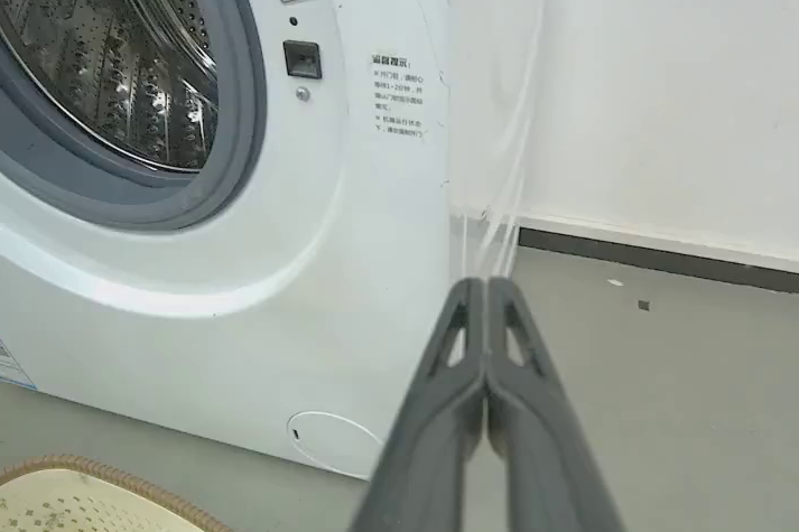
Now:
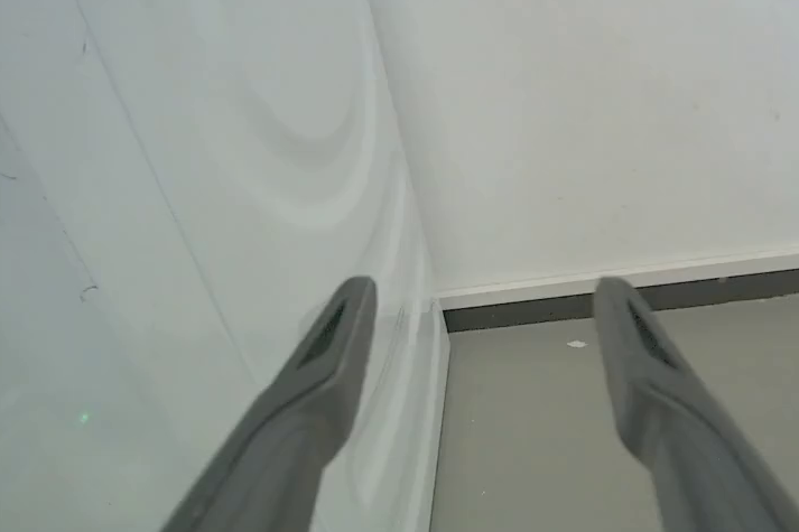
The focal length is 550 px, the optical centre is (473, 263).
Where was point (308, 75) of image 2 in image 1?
[515, 47]
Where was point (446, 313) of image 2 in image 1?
[521, 229]
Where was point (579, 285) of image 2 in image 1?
[627, 236]
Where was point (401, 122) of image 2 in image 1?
[538, 71]
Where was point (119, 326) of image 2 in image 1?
[447, 202]
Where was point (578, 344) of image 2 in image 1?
[616, 282]
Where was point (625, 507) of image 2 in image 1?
[623, 404]
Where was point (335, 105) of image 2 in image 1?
[518, 66]
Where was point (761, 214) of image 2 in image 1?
[797, 225]
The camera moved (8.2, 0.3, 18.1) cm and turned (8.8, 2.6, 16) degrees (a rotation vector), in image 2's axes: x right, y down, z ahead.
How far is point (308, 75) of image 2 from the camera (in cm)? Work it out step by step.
In image 1: (515, 47)
Lens distortion: small
Corrected for the turn = (515, 47) rotated by (-8.8, -2.6, -16) degrees = (442, 139)
Shift in x = 442 - 308 = 134 px
Pixels from centre = 442 - 473 = -31 px
Depth = (focal length · move right - pixels from centre · move ahead) / shift = (550 · 8.2 - (-31) · 18.1) / 134 = (4510 - (-561.1)) / 134 = 5071.1 / 134 = 37.8 cm
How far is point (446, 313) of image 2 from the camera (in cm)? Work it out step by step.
In image 1: (521, 229)
Lens distortion: small
Corrected for the turn = (521, 229) rotated by (-8.8, -2.6, -16) degrees = (497, 304)
Shift in x = 497 - 446 = 51 px
Pixels from centre = 497 - 473 = 24 px
Depth = (focal length · move right - pixels from centre · move ahead) / shift = (550 · 8.2 - 24 · 18.1) / 51 = (4510 - 434.4) / 51 = 4075.6 / 51 = 79.9 cm
